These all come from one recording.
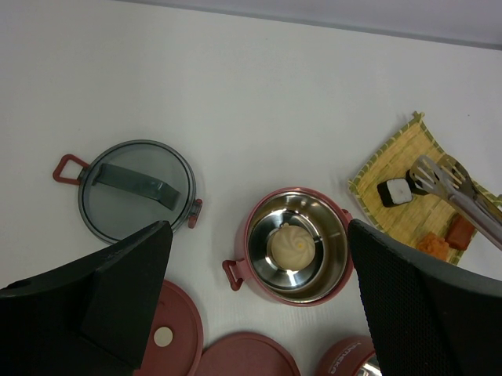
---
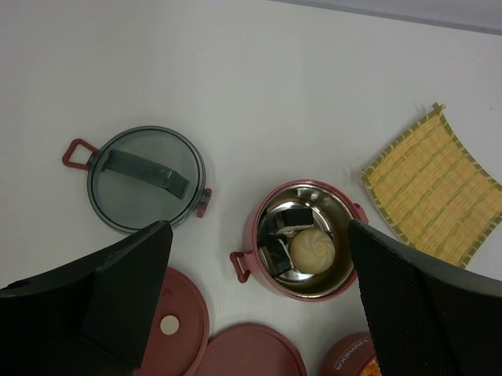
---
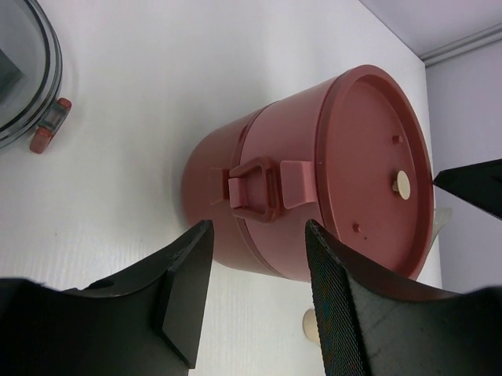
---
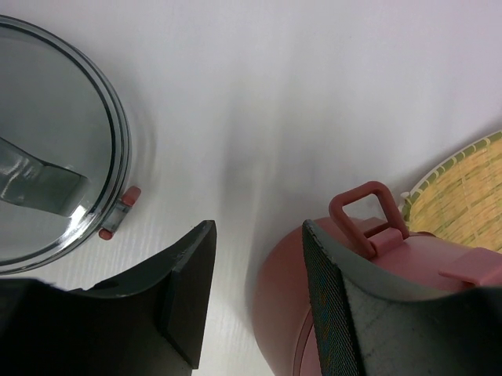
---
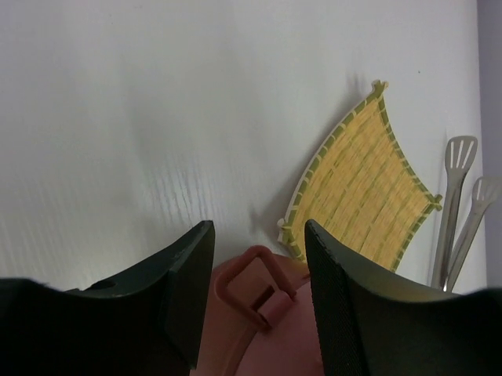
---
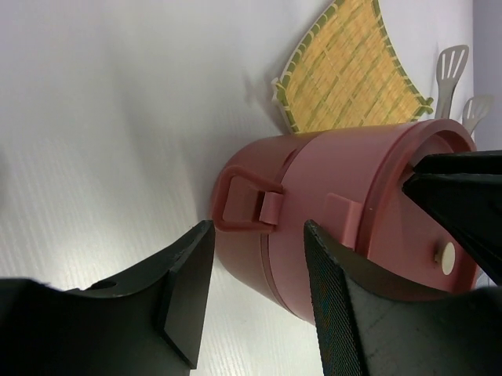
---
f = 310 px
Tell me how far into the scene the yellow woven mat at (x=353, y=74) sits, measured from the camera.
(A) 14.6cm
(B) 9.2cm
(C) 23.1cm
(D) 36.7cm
D
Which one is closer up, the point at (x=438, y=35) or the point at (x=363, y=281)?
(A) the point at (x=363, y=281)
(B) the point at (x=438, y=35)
A
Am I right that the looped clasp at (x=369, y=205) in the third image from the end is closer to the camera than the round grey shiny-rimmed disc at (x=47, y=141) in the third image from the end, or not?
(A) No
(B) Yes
A
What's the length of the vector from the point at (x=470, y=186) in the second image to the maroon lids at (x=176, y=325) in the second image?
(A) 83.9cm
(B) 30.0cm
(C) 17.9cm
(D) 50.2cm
D
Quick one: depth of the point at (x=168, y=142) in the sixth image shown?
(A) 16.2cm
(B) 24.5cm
B
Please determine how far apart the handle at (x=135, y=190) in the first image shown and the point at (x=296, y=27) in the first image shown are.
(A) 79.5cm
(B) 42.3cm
B
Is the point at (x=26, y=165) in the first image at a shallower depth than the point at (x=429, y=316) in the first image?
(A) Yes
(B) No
B
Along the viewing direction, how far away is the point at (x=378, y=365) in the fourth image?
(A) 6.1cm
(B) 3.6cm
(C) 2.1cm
A
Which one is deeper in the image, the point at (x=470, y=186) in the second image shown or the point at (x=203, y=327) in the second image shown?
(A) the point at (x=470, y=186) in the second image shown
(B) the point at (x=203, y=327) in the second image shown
A
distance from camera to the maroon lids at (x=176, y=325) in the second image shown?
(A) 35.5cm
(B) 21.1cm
A
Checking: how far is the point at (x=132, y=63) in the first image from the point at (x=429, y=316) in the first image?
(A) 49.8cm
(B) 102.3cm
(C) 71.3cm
A
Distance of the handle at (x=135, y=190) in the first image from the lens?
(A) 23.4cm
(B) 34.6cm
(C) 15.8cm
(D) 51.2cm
B
